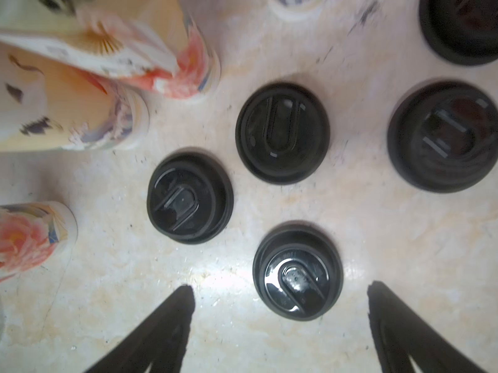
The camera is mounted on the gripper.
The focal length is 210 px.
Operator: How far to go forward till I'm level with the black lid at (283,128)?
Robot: 12.8 centimetres
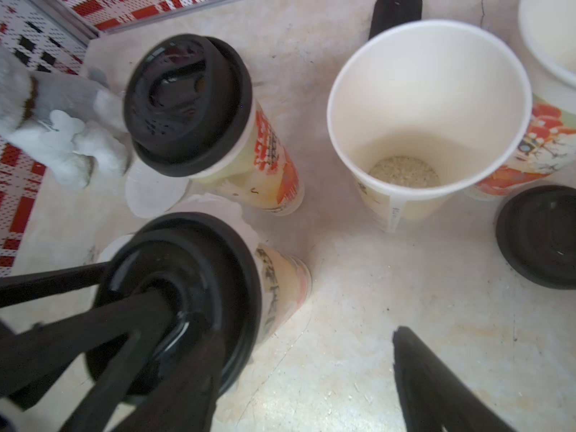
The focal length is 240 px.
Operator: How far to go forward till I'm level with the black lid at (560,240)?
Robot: 12.0 centimetres
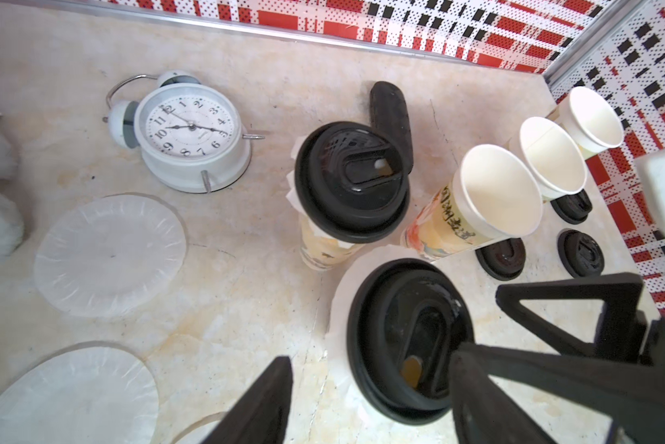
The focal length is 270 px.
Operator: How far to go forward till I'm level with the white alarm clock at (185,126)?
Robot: 25.5 centimetres
